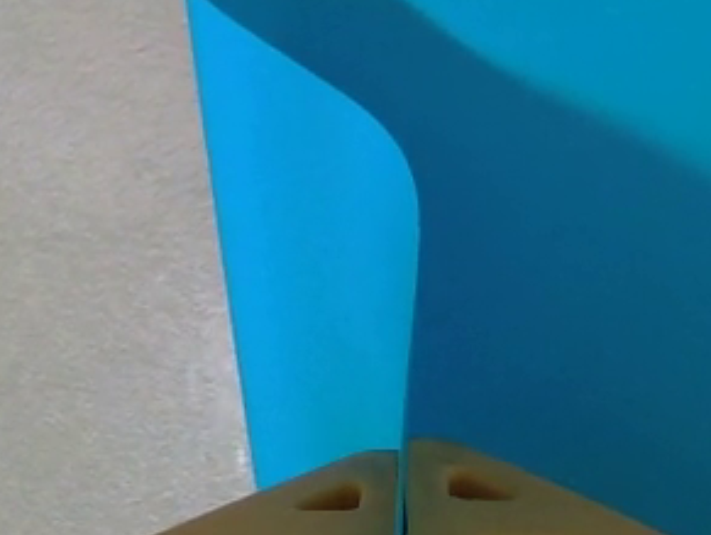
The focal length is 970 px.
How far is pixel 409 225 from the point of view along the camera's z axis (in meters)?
0.095

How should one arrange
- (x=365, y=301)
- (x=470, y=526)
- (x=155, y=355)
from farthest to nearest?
(x=155, y=355) > (x=365, y=301) > (x=470, y=526)

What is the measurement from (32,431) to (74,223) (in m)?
0.031

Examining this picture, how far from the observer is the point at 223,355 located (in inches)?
5.03

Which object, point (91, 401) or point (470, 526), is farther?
point (91, 401)

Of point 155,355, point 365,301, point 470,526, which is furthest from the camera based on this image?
point 155,355

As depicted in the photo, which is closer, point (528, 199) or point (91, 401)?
point (528, 199)

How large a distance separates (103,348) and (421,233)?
0.204 ft

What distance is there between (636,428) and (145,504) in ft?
0.244

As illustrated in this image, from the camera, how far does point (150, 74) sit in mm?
133

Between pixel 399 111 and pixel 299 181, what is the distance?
0.047ft

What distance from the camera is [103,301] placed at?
13.8 cm

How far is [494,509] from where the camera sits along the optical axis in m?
0.080

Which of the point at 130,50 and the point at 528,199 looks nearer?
the point at 528,199

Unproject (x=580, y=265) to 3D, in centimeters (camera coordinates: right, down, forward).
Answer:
(2.0, 0.0, 8.7)

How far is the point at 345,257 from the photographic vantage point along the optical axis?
3.92 inches

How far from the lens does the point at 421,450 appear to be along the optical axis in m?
0.092

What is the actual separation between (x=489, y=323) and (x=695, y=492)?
0.076 feet

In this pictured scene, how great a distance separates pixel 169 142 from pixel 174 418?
0.121 ft

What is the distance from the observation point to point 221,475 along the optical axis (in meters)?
0.129

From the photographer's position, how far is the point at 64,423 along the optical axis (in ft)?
0.468

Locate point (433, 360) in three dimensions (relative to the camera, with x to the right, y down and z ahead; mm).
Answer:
(8, 9, 95)

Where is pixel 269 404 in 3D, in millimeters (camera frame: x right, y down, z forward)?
(-9, 15, 111)
